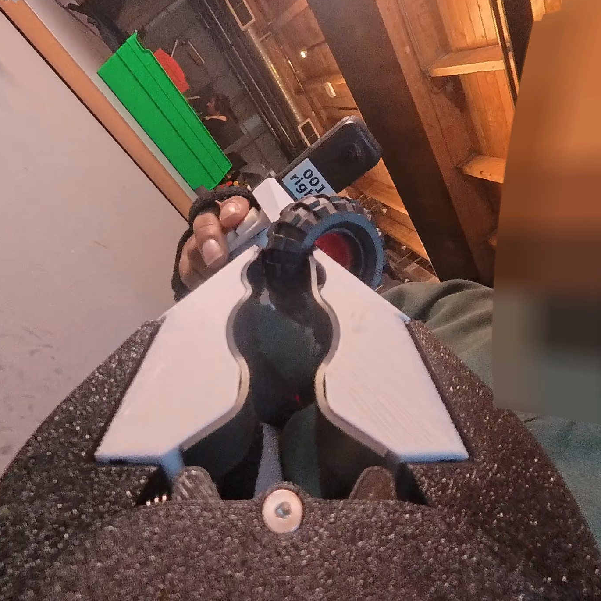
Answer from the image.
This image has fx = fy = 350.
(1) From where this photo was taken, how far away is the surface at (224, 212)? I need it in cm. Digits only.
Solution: 23.8
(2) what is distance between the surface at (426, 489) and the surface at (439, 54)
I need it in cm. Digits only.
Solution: 479.1
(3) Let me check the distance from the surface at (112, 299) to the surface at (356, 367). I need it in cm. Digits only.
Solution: 23.4
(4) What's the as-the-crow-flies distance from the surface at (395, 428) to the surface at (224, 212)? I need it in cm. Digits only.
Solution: 20.2
